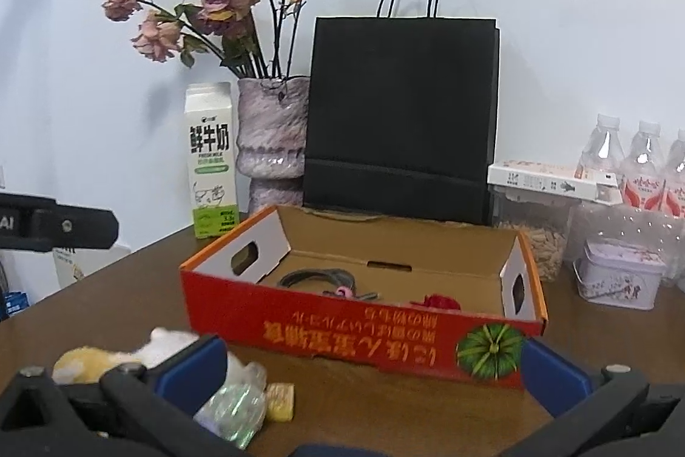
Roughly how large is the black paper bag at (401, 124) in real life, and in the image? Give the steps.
Real size ≈ 25.7 cm
Edges: (396, 215), (407, 18)
Size in pixels = √((407 - 396)² + (215 - 18)²) = 197 px
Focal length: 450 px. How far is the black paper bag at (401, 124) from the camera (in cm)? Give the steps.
Depth = focal length · real size / size in pixels = 450 · 25.7 / 197 = 58.7 cm
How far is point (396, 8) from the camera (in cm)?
62.1
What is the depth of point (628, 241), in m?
0.551
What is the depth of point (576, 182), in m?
0.474
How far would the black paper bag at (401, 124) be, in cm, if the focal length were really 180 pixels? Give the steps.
Depth = focal length · real size / size in pixels = 180 · 25.7 / 197 = 23.5 cm
